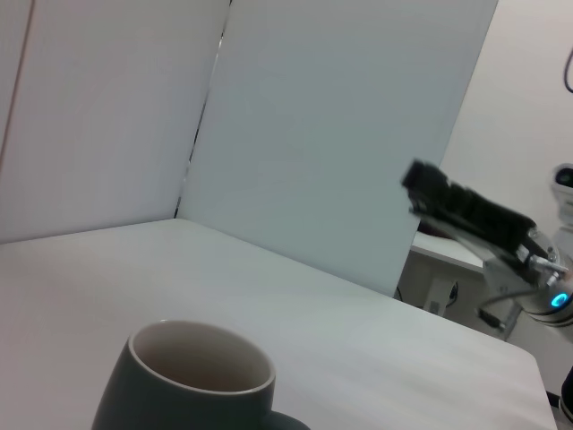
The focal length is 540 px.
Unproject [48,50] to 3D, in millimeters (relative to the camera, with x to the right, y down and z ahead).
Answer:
(-242, -174, 576)

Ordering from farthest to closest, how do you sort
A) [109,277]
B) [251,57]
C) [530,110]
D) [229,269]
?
[530,110] > [251,57] > [229,269] > [109,277]

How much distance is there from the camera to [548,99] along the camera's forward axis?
2005mm

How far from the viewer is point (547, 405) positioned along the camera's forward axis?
0.605 metres

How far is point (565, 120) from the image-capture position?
1.996 metres

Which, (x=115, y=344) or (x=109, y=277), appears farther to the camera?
(x=109, y=277)

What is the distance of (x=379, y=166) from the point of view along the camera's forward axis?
85.7cm

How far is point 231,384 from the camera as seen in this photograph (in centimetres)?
30.6

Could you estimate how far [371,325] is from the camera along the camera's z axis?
697 mm

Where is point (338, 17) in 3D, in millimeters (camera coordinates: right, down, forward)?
(90, -310, 852)

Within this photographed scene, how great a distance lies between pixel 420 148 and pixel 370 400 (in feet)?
1.499

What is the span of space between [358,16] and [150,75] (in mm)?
330

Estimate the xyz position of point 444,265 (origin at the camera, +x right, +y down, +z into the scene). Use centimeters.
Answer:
(54.3, 16.0, 181.4)

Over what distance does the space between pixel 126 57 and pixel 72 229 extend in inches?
9.11

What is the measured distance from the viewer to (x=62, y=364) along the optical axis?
0.407 m

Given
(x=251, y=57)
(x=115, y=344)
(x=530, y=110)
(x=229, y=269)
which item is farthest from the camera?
(x=530, y=110)

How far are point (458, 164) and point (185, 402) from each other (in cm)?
202.5

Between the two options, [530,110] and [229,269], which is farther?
[530,110]

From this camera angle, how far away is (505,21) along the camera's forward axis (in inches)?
78.56

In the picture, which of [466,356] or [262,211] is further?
[262,211]

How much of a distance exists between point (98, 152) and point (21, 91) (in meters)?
0.156

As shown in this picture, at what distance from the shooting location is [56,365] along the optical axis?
15.96 inches

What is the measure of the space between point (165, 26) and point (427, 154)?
424mm
